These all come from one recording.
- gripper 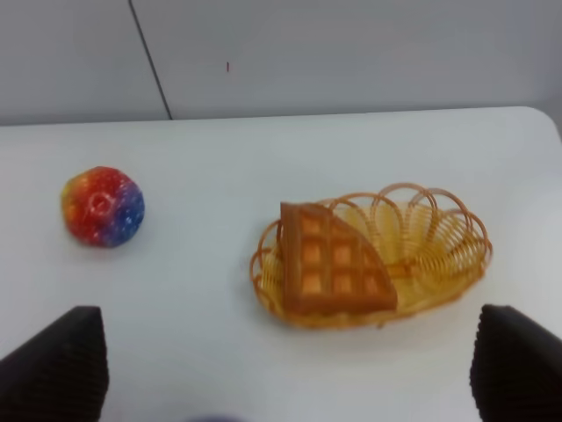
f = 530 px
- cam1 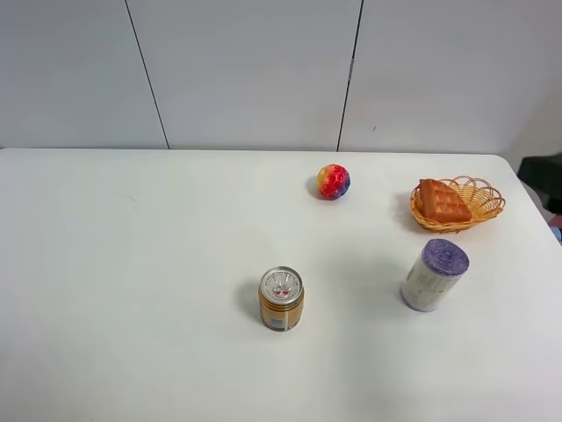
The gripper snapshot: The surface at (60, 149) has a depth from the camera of 57 centimetres.
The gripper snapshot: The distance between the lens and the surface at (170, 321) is 43 centimetres.
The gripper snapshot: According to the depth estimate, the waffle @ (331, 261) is 38 centimetres from the camera.
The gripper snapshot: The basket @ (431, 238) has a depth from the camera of 44 centimetres.
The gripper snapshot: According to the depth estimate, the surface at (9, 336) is 44 centimetres from the camera.
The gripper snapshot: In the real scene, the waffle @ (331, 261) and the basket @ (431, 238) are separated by 10 centimetres, point to point.
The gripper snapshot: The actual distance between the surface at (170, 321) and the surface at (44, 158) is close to 25 centimetres.
